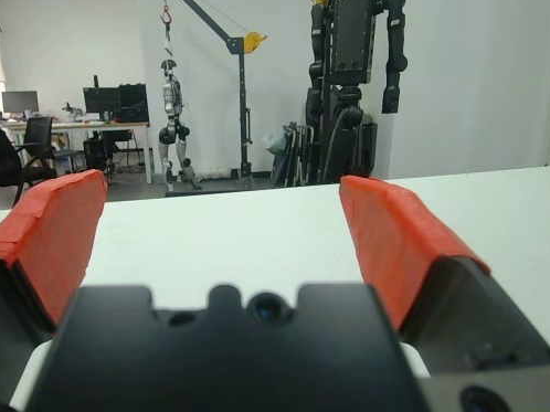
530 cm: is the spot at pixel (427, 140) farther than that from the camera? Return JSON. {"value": false}
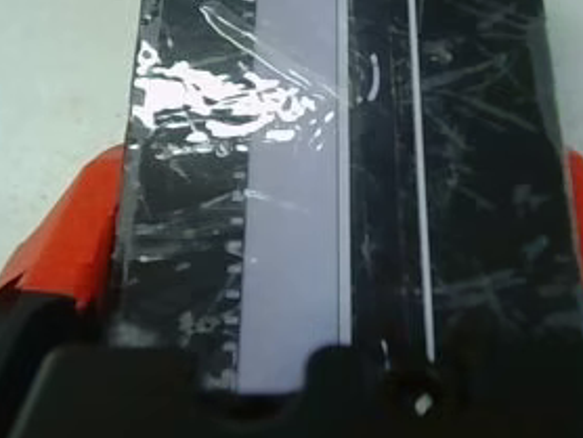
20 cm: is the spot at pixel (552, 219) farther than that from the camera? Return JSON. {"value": false}
